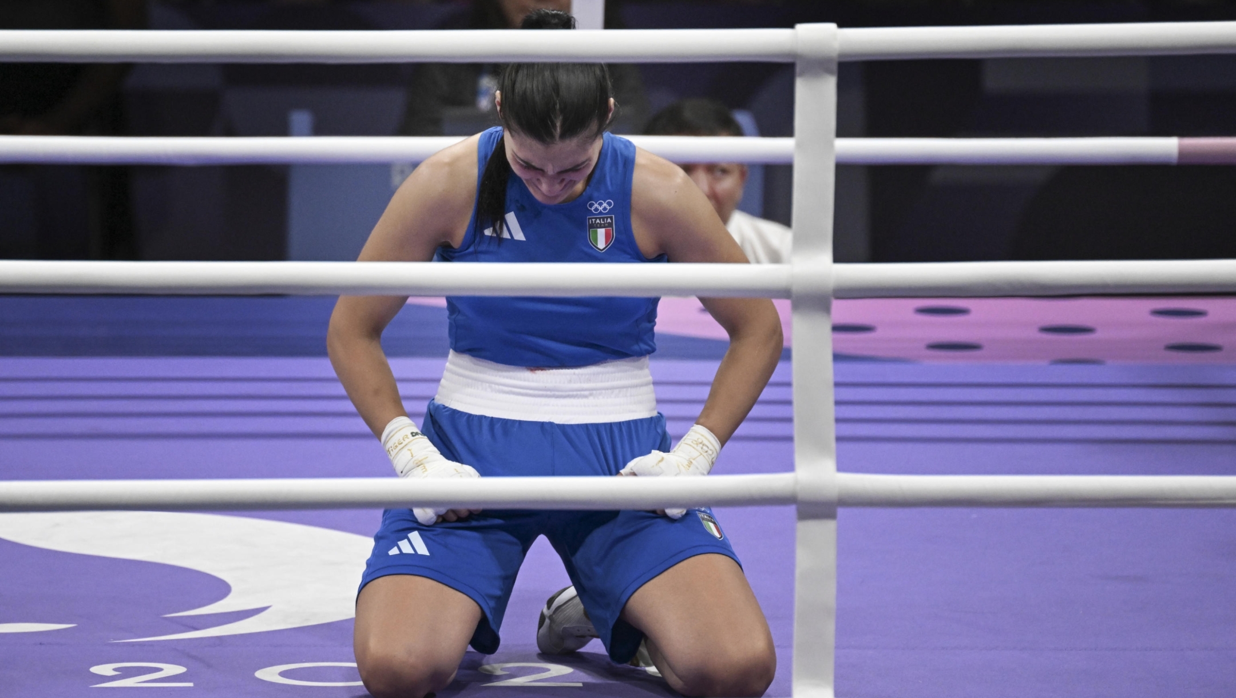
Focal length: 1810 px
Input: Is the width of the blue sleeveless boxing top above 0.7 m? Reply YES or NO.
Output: NO
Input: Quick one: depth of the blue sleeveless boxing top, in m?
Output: 2.33
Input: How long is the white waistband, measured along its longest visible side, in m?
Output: 0.28
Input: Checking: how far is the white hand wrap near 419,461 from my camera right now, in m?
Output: 2.22
